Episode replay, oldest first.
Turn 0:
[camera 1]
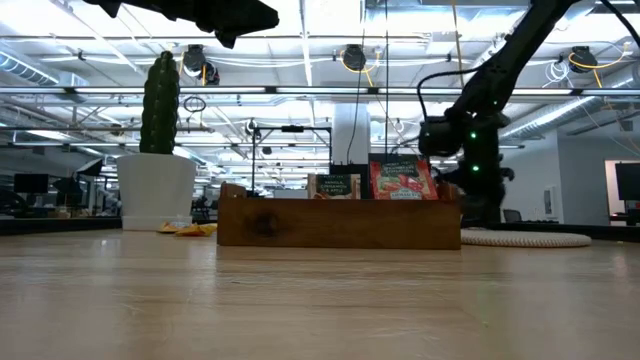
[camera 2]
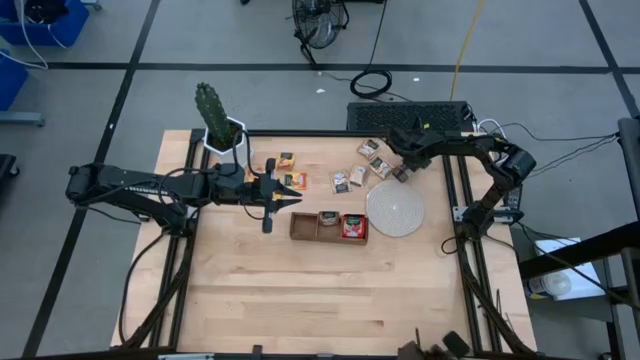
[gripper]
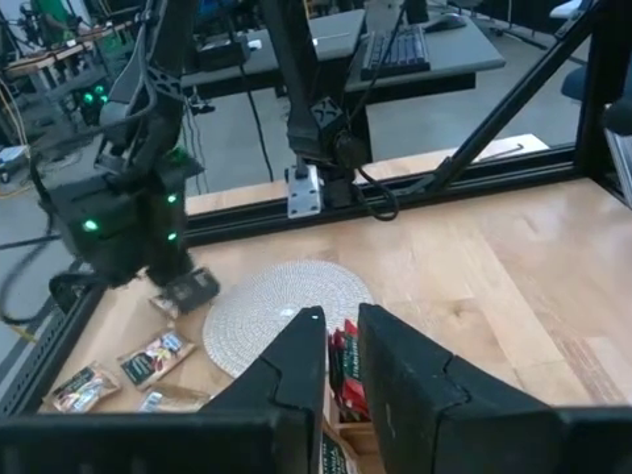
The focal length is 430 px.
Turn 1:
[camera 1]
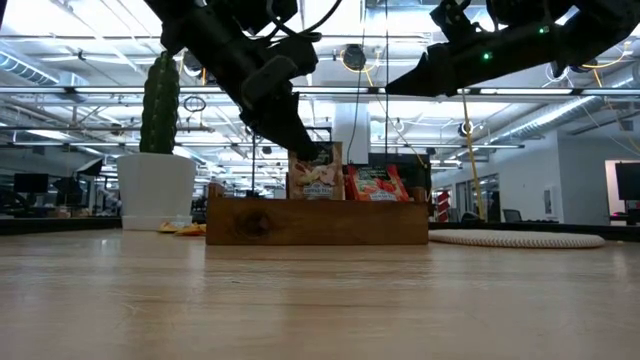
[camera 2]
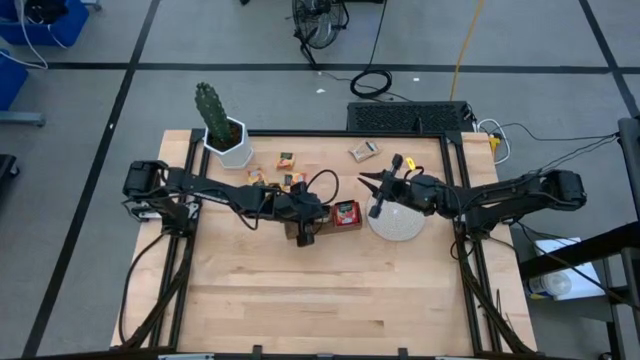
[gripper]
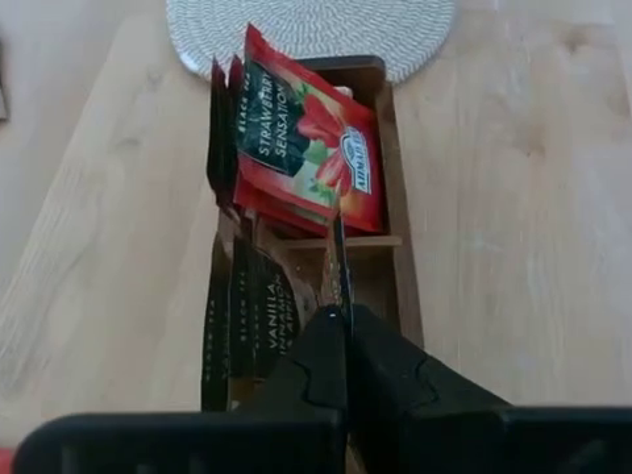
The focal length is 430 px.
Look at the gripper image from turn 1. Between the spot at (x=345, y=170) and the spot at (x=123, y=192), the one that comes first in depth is the spot at (x=345, y=170).
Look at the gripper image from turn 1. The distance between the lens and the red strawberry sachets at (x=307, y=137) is 0.160 m.
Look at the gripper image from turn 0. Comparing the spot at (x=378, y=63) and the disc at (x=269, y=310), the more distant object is the spot at (x=378, y=63).
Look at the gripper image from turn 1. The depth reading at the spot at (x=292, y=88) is 0.165 m.
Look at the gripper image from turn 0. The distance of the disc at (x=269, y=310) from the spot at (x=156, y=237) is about 0.155 m.
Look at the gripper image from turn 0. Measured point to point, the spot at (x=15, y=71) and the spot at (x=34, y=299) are 2.843 m apart.
